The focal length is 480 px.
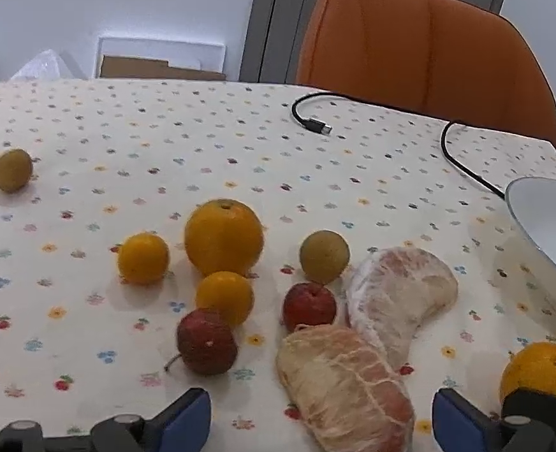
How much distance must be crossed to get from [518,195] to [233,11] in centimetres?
147.1

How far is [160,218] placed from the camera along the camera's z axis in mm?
266

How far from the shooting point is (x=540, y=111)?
2.212 ft

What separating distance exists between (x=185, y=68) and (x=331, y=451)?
161.1cm

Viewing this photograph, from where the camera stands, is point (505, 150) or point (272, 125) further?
point (505, 150)

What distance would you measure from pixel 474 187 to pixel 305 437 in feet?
0.972

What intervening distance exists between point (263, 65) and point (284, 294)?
154.1cm

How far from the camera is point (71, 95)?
420 millimetres

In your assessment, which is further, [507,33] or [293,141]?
[507,33]

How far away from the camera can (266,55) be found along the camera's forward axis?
1.622 m

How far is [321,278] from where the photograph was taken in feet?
0.767

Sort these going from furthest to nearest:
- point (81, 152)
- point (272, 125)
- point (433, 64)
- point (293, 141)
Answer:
point (433, 64), point (272, 125), point (293, 141), point (81, 152)

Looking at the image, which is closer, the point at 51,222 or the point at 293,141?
the point at 51,222

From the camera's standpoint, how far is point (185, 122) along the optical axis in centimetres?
39.0

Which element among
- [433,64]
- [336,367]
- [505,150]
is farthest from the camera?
[433,64]

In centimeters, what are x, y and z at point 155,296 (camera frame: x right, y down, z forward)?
(-5.6, 3.1, 21.0)

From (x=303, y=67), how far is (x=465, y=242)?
0.326 metres

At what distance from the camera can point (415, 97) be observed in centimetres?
66.9

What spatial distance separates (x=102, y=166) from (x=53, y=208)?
0.056 m

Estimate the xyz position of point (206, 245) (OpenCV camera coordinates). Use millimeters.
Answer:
(-32, 9, 215)

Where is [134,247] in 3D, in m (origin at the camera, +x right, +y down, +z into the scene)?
(-0.065, 0.008, 0.208)

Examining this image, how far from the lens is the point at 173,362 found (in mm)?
175

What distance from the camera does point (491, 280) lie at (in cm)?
26.3
